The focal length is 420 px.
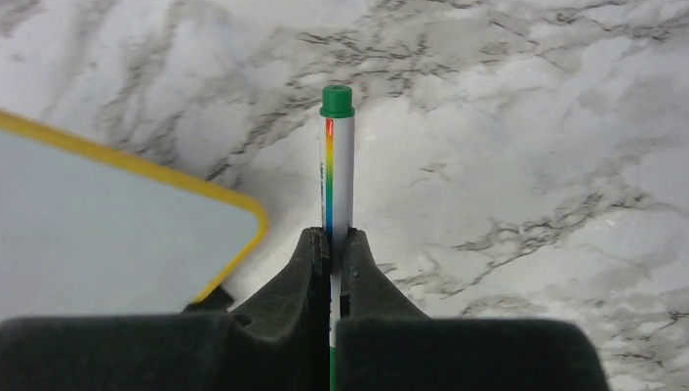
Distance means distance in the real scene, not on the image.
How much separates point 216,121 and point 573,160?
0.22 m

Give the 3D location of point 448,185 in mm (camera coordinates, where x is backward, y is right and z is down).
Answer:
(-246, 61, -6)

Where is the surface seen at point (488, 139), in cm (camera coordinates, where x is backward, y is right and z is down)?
(-23.3, 8.1, -3.1)

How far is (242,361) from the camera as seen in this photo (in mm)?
39

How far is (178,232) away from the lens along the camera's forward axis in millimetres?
236

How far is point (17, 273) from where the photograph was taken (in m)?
0.22

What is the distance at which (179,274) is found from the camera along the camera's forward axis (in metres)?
0.26

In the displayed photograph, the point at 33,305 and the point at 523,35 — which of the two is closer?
the point at 523,35

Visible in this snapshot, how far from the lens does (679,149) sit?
204 mm

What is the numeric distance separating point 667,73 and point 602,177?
2.28 inches

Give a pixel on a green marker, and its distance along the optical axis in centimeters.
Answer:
(337, 166), 12.9 centimeters

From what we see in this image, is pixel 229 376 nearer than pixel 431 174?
Yes

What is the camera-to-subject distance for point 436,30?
0.23 metres

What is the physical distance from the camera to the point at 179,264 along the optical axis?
0.26m

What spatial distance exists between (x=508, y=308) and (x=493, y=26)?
0.526ft

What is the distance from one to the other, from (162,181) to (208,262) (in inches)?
2.98

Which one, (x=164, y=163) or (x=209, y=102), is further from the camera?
(x=164, y=163)

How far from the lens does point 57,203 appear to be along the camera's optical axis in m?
0.20
